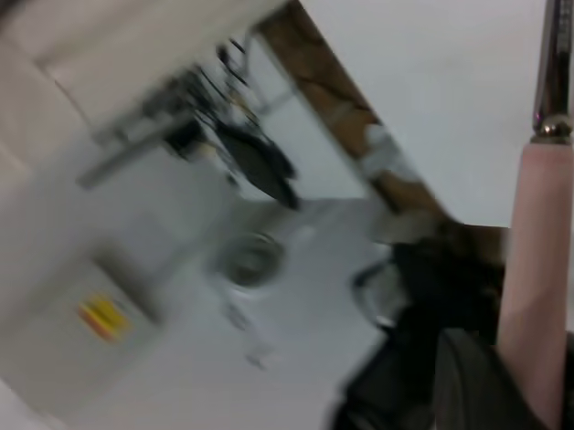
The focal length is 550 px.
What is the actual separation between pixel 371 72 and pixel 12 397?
2.077 m

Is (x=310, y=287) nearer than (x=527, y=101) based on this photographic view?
No

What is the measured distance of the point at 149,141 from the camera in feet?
5.222

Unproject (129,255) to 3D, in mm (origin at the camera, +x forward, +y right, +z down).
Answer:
(2271, -643, 164)

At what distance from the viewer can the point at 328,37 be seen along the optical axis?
0.682m

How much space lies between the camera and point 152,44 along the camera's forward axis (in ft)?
2.323

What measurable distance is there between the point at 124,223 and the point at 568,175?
2.278 meters

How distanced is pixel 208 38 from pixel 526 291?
71.4 centimetres

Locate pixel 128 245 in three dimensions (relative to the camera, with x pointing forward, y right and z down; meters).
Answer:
(2.272, -0.647, 0.123)

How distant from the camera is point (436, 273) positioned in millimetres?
1801

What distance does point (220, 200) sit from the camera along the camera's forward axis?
234.4 cm

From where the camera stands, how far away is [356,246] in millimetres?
2355

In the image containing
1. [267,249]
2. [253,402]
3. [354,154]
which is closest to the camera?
[354,154]

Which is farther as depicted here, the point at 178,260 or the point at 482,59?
the point at 178,260

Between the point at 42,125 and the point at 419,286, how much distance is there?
1458 mm

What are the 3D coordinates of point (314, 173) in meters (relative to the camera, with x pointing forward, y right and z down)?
(1.233, 0.062, -0.094)

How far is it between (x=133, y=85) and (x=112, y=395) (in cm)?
182.1

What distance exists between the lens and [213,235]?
92.26 inches

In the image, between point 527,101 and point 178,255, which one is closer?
point 527,101

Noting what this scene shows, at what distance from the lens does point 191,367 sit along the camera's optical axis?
230.2 centimetres

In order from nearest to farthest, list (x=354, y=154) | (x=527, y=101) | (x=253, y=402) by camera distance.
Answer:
(x=527, y=101)
(x=354, y=154)
(x=253, y=402)

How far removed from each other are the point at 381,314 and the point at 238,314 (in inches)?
24.55

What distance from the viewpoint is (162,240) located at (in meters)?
2.303
